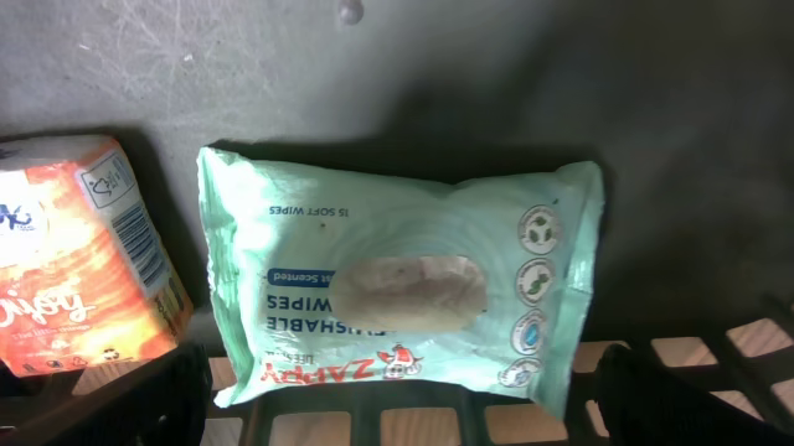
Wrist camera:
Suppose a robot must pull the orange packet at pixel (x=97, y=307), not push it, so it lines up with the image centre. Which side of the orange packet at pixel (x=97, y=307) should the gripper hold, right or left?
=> right
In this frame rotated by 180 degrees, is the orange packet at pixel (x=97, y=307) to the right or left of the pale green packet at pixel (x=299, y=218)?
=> right
